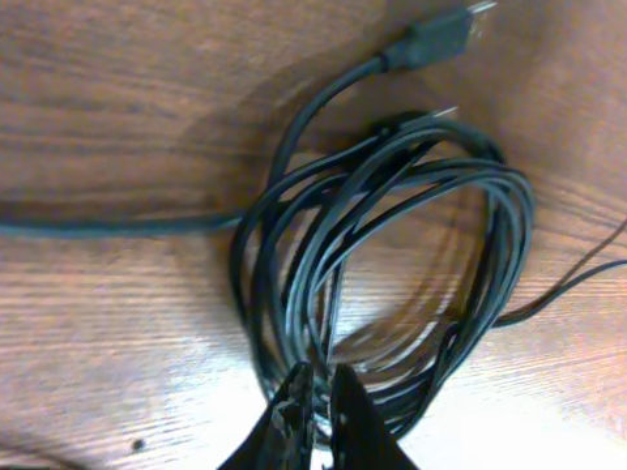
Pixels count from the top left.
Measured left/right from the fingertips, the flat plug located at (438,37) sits 35 millimetres to the right.
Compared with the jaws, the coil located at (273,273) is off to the left.
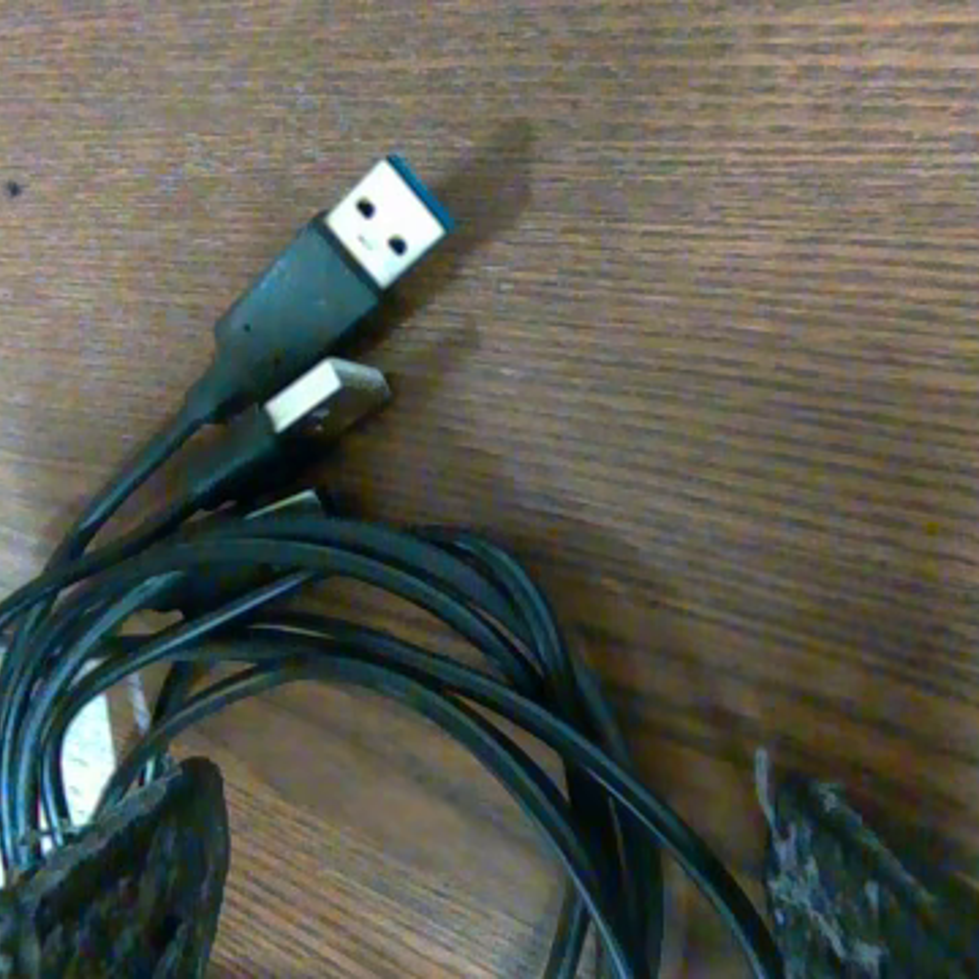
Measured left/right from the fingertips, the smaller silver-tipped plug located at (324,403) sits 25 millimetres to the left.
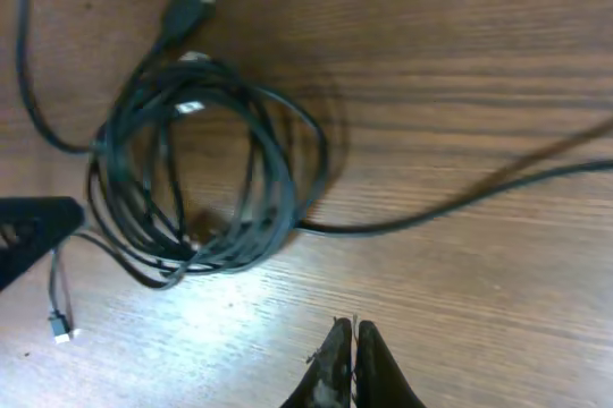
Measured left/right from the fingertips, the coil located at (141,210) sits 129 millimetres to the left.
